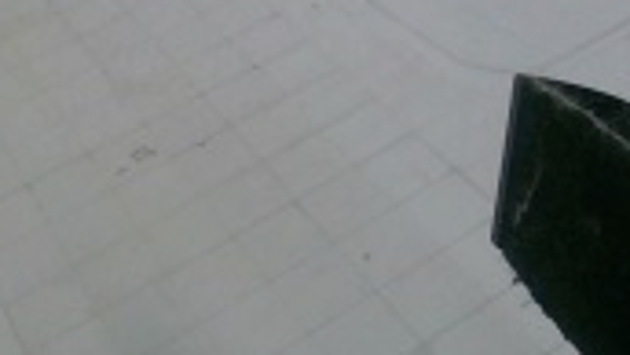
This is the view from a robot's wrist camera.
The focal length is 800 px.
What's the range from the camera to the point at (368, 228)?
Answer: 9.9 in or so.
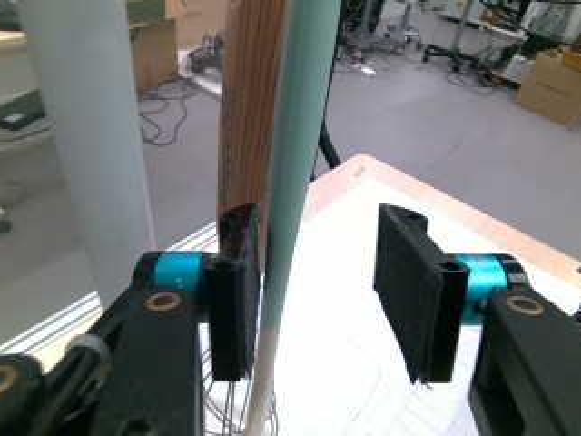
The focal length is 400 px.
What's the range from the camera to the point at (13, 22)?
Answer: 44.8 in or so.
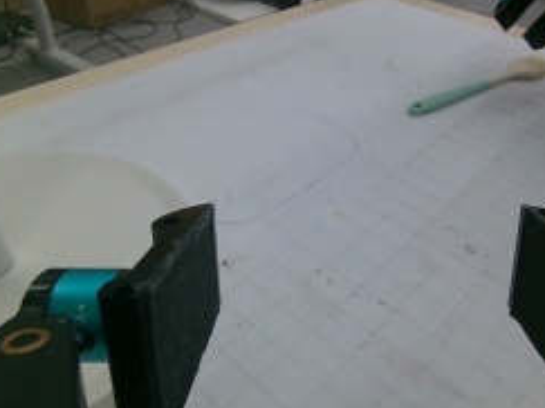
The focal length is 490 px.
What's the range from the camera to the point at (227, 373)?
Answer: 8.8 in or so.
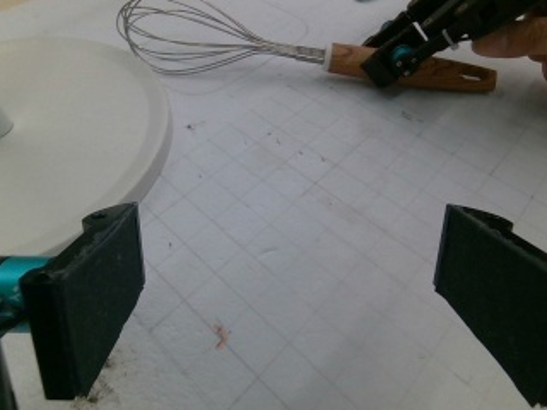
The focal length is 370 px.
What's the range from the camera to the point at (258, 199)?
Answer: 8.2 in or so.
